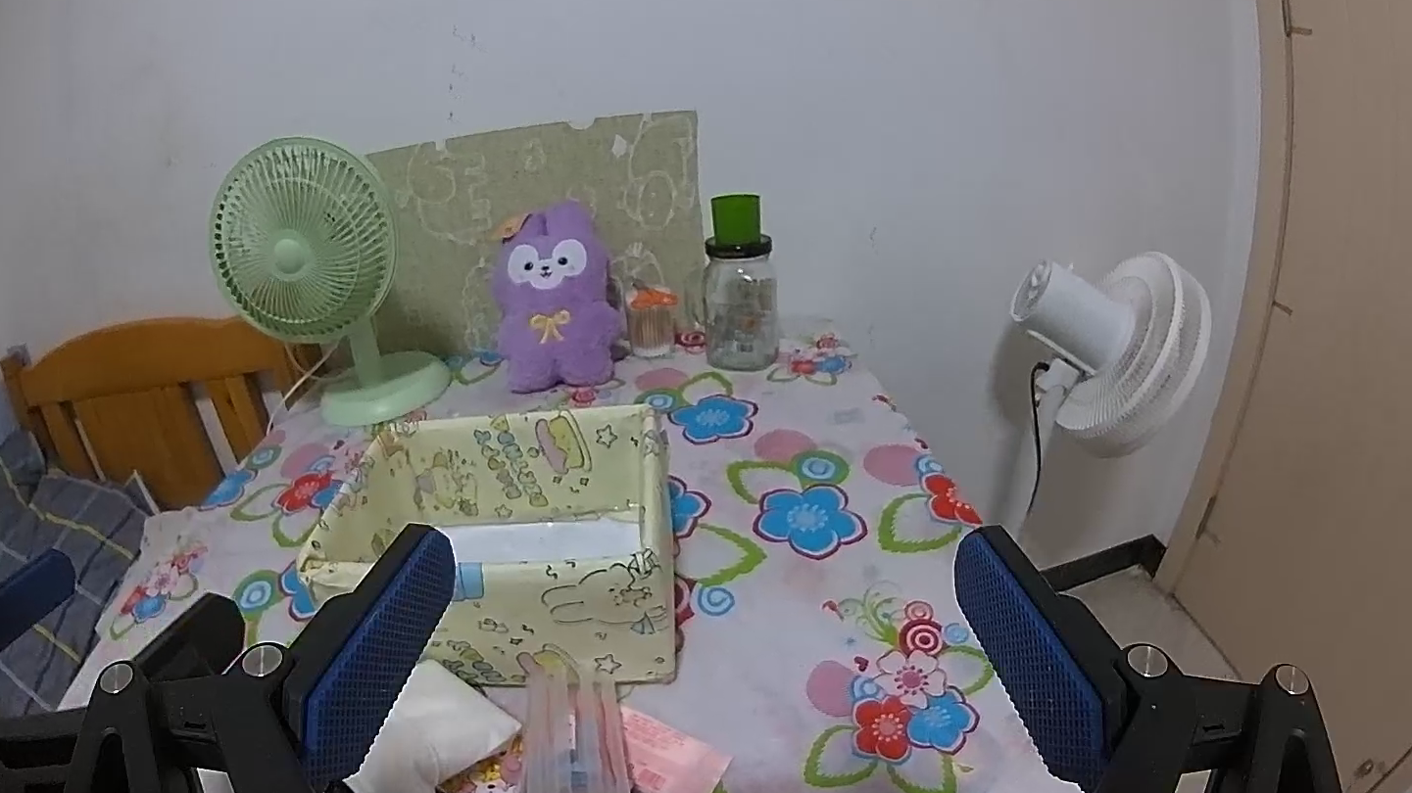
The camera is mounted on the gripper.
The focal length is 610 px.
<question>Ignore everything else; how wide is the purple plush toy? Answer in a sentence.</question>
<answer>In reality, the purple plush toy is 132 millimeters wide.</answer>
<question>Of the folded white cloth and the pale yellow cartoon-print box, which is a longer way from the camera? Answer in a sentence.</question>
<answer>For the folded white cloth versus the pale yellow cartoon-print box, the deeper object is the pale yellow cartoon-print box.</answer>
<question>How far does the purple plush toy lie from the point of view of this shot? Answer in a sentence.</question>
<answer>The purple plush toy sits 638 millimeters from the camera.</answer>
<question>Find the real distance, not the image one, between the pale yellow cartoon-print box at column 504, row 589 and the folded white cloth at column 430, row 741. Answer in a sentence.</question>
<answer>The segment joining the pale yellow cartoon-print box and the folded white cloth has a length of 82 millimeters.</answer>
